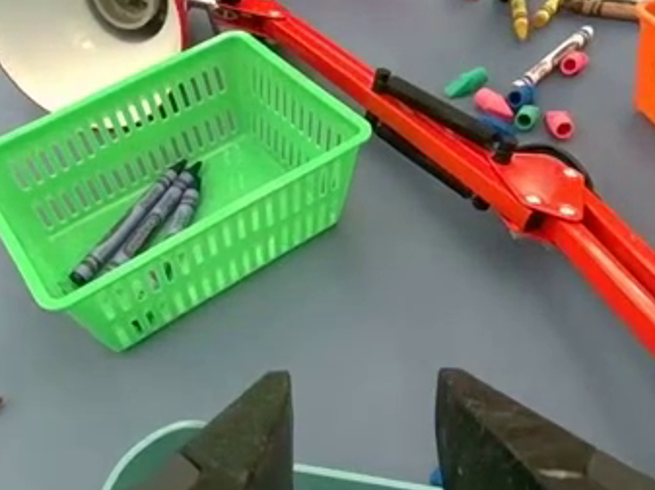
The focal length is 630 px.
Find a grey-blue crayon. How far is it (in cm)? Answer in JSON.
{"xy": [100, 255], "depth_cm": 30.3}
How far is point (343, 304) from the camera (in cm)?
28.5
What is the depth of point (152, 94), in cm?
31.3
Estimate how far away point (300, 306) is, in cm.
28.7
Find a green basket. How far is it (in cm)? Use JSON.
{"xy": [220, 107], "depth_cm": 33.9}
